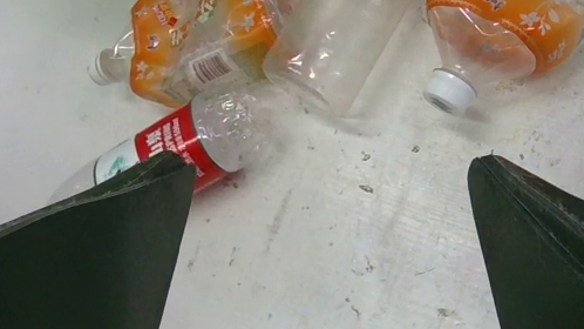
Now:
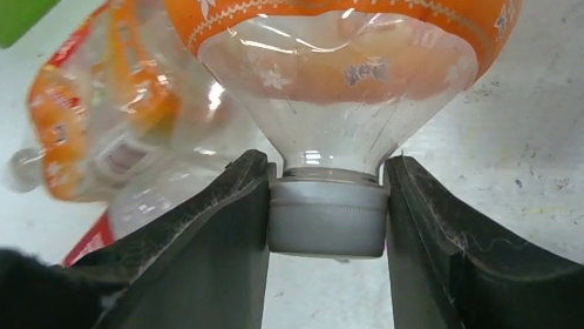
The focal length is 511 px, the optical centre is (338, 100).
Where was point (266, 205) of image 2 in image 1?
on the gripper
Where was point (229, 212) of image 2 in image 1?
on the gripper
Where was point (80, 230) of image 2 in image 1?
[132, 131]
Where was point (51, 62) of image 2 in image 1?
out of view
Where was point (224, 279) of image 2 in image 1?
on the gripper
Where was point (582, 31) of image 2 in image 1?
out of view
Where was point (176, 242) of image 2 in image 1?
on the gripper
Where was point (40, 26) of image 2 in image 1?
out of view
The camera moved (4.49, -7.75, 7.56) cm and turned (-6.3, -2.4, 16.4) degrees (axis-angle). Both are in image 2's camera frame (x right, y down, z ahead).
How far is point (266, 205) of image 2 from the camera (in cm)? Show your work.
Match in image 1: it moves with the camera, so can't triangulate
Depth ≈ 12.3 cm
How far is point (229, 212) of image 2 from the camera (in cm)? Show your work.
Match in image 1: it moves with the camera, so can't triangulate
Depth ≈ 9.6 cm
